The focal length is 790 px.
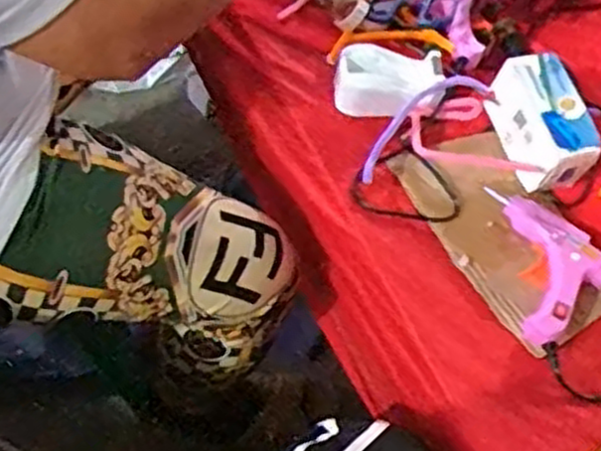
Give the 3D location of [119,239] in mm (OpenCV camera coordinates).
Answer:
(-156, 12, 667)

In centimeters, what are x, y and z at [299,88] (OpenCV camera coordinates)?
(-0.2, -13.5, 79.0)

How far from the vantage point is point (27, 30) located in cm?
53.5

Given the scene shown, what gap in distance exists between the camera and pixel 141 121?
4.747 feet

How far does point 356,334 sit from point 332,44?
0.973ft

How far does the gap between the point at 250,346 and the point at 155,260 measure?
0.144 m

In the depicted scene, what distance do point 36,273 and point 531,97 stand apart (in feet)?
1.494

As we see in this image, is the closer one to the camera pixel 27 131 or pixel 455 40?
pixel 27 131

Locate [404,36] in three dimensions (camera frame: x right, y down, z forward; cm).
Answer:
(10.2, -18.8, 80.5)

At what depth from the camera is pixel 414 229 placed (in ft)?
2.264

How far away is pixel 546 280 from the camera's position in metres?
0.665

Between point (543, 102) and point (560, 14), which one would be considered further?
point (560, 14)

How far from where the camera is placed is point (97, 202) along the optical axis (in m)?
0.668

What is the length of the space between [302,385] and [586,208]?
0.547m

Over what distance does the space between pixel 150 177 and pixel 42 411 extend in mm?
577

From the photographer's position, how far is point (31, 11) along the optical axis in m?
0.526

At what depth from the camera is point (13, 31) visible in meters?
0.533

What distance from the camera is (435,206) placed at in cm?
71.3

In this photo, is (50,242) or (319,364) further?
(319,364)

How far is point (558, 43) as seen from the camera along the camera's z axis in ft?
2.662

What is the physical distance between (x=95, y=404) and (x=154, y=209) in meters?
0.541

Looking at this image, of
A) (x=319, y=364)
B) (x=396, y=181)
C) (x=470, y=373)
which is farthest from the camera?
(x=319, y=364)

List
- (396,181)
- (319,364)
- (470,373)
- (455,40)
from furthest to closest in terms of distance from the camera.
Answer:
1. (319,364)
2. (455,40)
3. (396,181)
4. (470,373)
